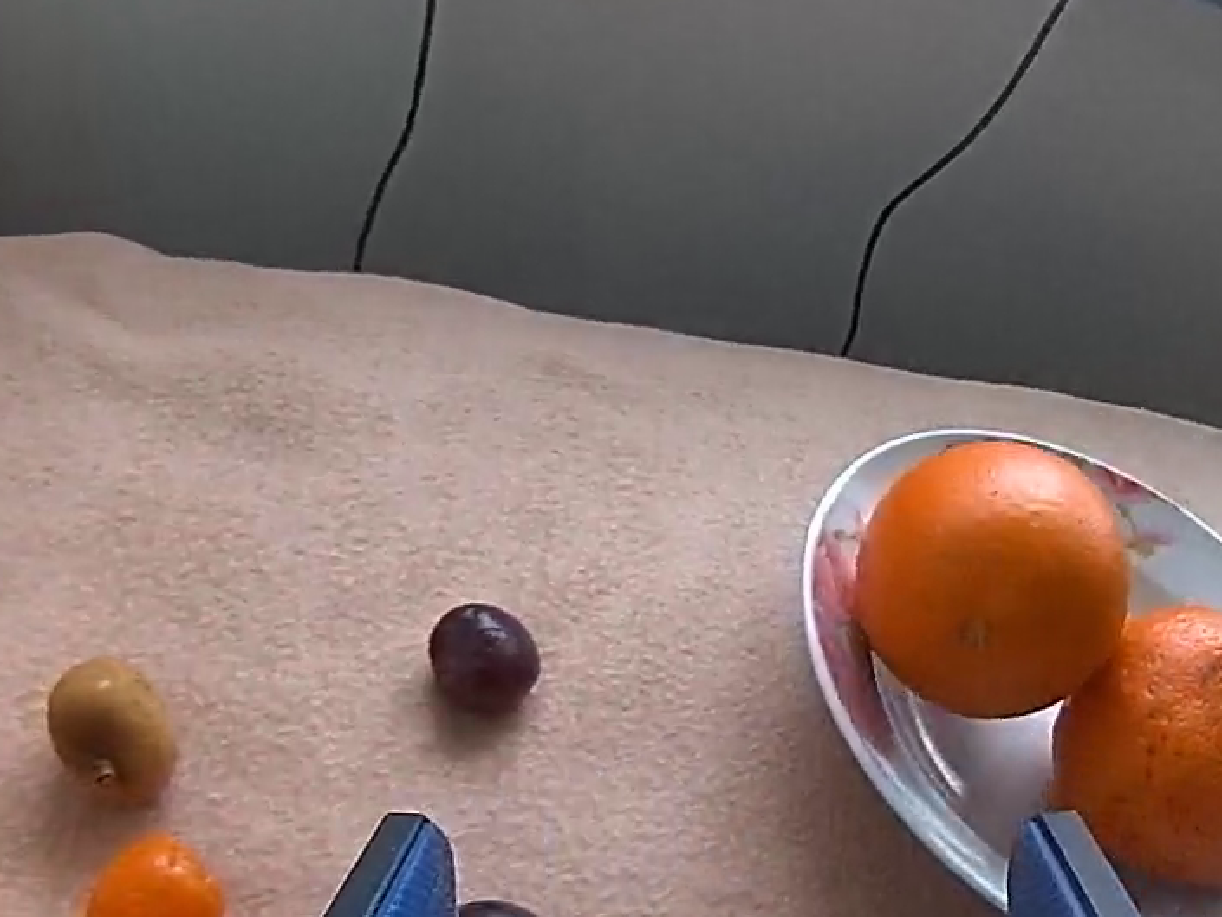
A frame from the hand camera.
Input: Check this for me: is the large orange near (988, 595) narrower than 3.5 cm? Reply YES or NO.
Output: NO
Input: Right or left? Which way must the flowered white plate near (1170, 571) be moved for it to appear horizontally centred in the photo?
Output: left
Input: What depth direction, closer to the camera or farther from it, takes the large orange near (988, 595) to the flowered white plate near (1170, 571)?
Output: farther
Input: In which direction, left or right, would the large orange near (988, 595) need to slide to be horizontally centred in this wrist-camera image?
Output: left
